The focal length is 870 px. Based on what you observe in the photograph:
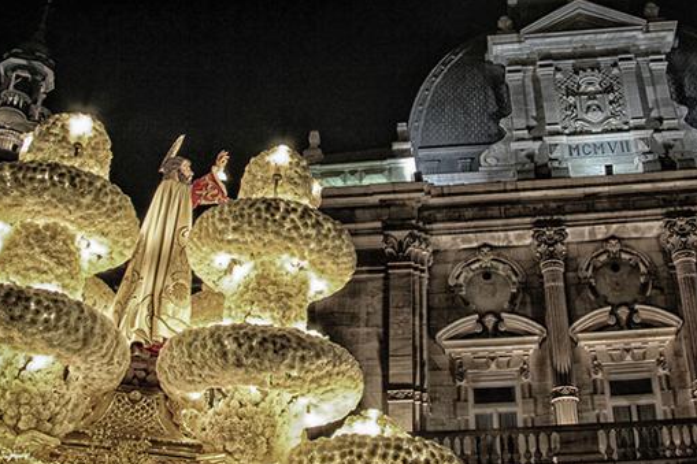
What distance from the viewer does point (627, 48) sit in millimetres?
23225

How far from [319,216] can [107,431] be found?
2.25 metres

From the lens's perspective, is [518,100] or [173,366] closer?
[173,366]

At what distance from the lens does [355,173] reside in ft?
75.1

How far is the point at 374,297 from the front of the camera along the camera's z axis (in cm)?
2052

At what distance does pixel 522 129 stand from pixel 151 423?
1794 cm

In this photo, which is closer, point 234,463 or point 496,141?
point 234,463

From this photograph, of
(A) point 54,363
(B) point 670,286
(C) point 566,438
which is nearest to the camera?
(A) point 54,363

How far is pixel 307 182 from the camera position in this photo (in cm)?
766

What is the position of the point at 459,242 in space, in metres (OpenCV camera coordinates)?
(2.75, 0.27, 21.43)

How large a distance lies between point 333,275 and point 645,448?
11.5 m

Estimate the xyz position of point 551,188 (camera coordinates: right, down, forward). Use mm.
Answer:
(5015, -1083, 21268)

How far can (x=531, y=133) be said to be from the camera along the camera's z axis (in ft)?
74.4

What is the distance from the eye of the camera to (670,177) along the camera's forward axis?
20.7m

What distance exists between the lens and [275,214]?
22.1 feet

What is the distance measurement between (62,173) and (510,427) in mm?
12902

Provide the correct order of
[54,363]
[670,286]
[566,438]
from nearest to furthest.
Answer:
[54,363]
[566,438]
[670,286]

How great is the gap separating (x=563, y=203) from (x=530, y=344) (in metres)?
3.79

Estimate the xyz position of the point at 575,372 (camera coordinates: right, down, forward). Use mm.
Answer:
(5060, 3141, 19206)

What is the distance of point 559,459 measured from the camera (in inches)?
650

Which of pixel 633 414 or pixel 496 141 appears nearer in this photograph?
pixel 633 414

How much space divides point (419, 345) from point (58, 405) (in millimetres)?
14220

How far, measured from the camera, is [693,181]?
20.7 m
